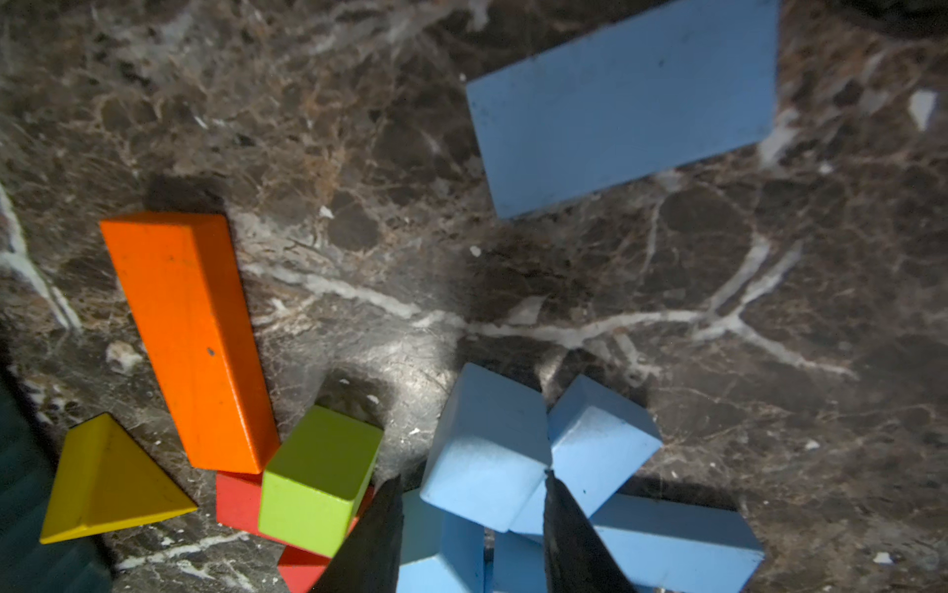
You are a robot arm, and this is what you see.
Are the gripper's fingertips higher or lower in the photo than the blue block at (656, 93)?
Lower.
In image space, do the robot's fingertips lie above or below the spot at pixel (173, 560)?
Above.
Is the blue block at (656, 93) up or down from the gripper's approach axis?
Up.
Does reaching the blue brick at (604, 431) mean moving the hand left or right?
right
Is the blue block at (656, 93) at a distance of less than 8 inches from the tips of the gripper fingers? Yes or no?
Yes.
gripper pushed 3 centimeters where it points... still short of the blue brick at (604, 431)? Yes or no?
No.
